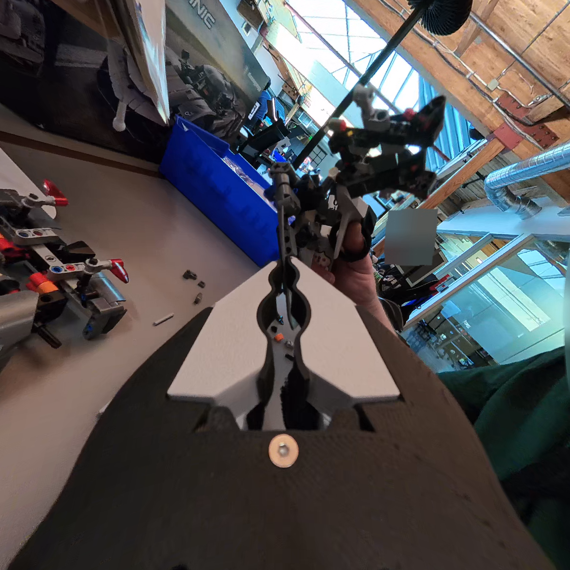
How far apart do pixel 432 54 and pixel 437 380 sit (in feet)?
15.984

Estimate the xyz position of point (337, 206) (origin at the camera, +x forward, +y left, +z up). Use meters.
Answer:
(0.201, -0.044, 0.066)

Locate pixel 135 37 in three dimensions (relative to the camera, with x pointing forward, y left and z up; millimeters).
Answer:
(164, 102, 169)

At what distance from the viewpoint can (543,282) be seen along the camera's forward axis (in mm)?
3654

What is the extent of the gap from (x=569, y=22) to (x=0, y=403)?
4.412 metres

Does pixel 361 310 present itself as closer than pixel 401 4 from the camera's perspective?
Yes

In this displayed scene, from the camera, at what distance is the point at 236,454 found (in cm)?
4.9

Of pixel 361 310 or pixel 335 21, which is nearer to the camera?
pixel 361 310

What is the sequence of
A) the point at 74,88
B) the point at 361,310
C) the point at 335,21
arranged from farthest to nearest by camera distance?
the point at 335,21, the point at 74,88, the point at 361,310

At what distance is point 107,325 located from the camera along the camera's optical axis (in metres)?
0.178

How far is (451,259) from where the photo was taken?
4745mm

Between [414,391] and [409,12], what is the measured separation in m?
5.027

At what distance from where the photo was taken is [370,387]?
0.215 feet

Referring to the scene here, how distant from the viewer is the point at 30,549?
0.040 meters

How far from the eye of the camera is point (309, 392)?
71 mm

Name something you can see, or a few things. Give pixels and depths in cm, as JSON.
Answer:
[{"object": "thin grey beam", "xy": [285, 222], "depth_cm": 15.7}]

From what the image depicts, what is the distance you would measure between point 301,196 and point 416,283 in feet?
6.021

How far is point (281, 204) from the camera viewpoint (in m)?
0.151
